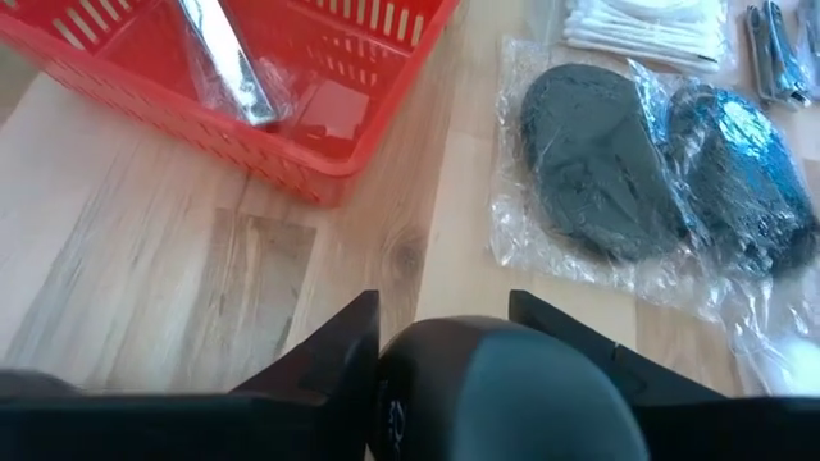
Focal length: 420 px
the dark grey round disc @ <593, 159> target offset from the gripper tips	right 6.7cm; up 2.5cm; forward 8.1cm
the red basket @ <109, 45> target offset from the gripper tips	left 14.4cm; up 7.2cm; forward 10.2cm
